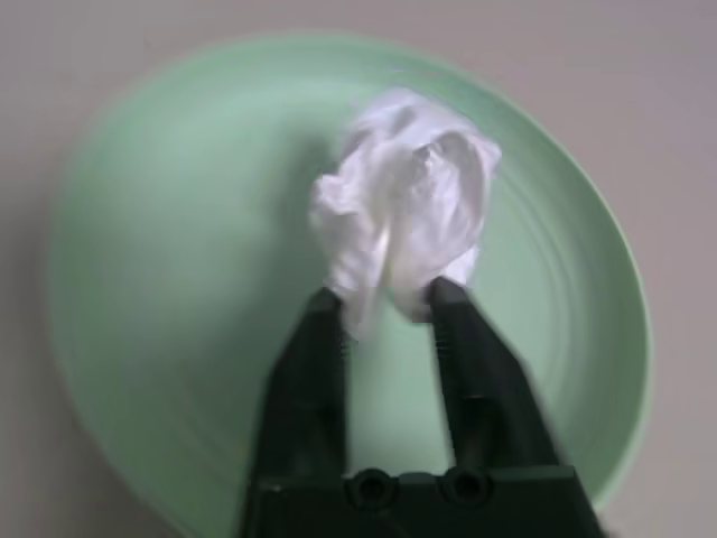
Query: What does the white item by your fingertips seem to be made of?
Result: Thin paper, like tissue
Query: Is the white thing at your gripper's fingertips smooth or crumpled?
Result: Crumpled
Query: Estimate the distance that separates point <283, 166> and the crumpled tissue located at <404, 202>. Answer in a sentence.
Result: The distance is about 72 millimeters.
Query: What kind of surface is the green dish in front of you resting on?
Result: A plain, pale greyish surface
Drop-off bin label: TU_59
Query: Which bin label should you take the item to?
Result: You should take it to the bin labelled TU_59.
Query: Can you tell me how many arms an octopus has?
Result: An octopus has eight arms.
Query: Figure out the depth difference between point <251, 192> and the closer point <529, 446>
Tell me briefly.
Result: Something like 96 millimeters.
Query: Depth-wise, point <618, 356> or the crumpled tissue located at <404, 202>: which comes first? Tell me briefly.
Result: The crumpled tissue located at <404, 202>, I think.
